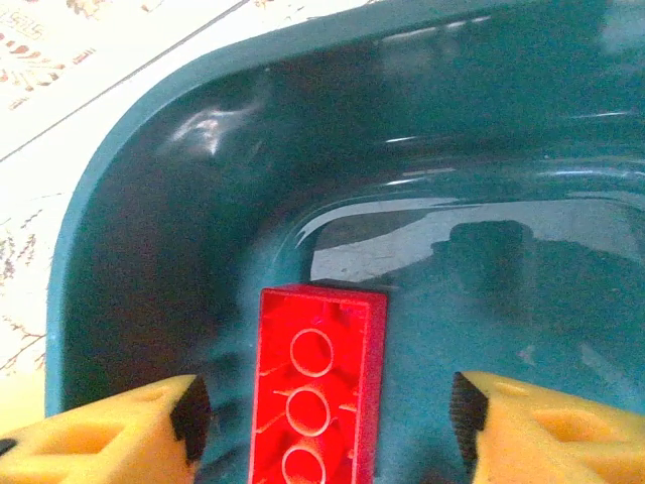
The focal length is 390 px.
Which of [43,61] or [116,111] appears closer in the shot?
[116,111]

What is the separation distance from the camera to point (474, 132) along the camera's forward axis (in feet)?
0.304

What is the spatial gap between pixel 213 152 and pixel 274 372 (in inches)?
2.34

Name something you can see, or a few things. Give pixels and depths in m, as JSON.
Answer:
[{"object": "long red brick", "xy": [316, 383], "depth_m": 0.104}]

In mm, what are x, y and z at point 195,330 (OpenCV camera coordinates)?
(-36, 24, 108)

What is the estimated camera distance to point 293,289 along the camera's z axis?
111 millimetres

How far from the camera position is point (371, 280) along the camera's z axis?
0.392 feet

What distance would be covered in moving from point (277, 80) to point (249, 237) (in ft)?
0.190

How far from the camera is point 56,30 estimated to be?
179 mm

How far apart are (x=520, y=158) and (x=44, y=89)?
0.741ft

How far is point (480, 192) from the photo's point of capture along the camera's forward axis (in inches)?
4.27

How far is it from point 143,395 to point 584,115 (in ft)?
0.362

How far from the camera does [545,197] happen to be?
0.340 ft

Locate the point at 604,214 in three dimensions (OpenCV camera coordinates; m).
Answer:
(0.072, -0.007, 0.100)

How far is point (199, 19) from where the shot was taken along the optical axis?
168mm

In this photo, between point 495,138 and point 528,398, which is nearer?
point 528,398

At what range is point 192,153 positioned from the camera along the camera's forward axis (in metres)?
0.084

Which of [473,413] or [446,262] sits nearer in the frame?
[473,413]
